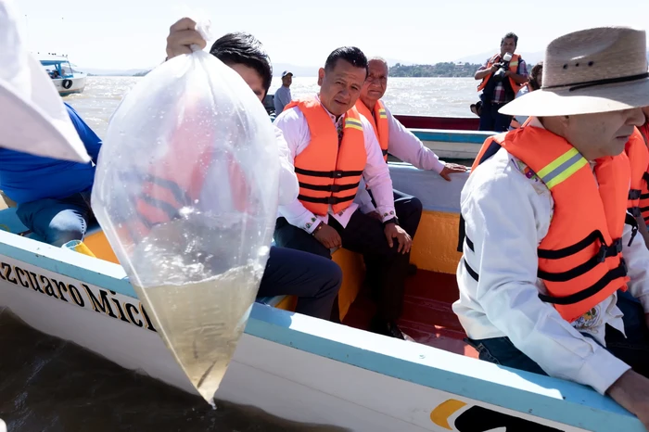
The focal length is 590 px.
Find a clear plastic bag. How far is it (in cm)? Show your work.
Position in the image: (192, 205)
Edges: (184, 57), (206, 400)
Apparent size = √((206 − 184)² + (400 − 57)²) = 344 px
Physical size ≈ 65.8 cm
Depth = focal length × physical size ÷ apparent size = 590 × 65.8 ÷ 344 = 112.9 cm
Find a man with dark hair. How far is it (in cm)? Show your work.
Position in the image: (281, 260)
Edges: (186, 19), (320, 316)
Apparent size = √((320 − 186)² + (316 − 19)²) = 326 px
Physical size ≈ 101.4 cm
Depth = focal length × physical size ÷ apparent size = 590 × 101.4 ÷ 326 = 183.5 cm
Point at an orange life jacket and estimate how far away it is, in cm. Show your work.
Position in the image: (574, 219)
Edges: (544, 130), (598, 302)
Apparent size = √((598 − 544)² + (302 − 130)²) = 180 px
Physical size ≈ 45.7 cm
Depth = focal length × physical size ÷ apparent size = 590 × 45.7 ÷ 180 = 149.8 cm
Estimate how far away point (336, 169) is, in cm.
233.4
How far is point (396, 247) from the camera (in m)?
2.311
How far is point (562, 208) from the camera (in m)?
1.444
